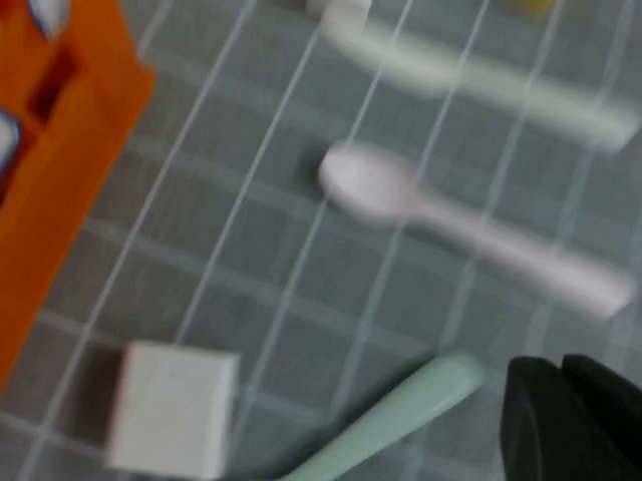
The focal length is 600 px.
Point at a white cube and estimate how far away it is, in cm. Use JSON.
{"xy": [175, 395], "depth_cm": 26.0}
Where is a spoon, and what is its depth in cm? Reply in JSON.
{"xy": [368, 182], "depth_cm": 32.6}
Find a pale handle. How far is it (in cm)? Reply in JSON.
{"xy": [451, 378], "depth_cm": 30.1}
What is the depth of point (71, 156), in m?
0.278
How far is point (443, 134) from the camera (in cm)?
34.2
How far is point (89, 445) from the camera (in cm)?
27.9
